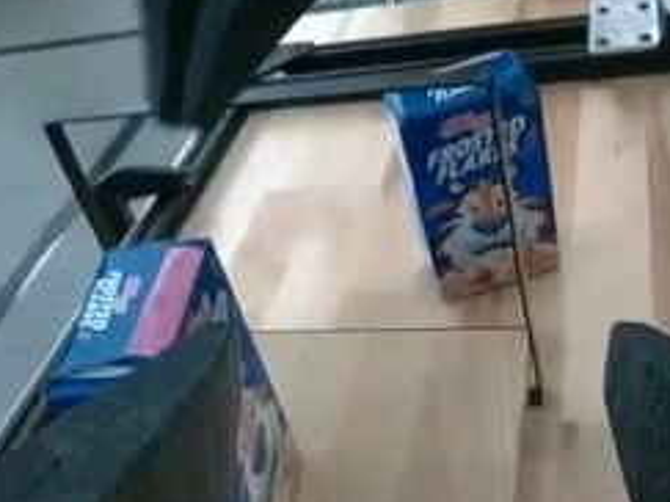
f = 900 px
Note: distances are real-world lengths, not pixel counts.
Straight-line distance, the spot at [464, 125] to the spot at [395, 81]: 26.9 cm.
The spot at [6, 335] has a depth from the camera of 211.5 cm.
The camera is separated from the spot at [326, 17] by 85.4 cm.
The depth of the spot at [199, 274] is 30.4 cm.
